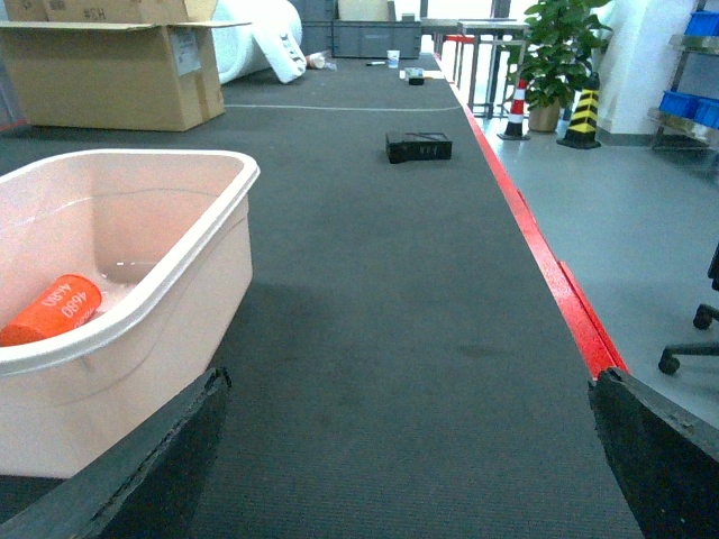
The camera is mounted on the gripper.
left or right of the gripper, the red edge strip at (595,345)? Right.
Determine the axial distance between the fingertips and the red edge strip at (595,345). Roughly 280 millimetres.
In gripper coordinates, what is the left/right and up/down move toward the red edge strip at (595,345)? Right: 214 millimetres; down: 210 millimetres.
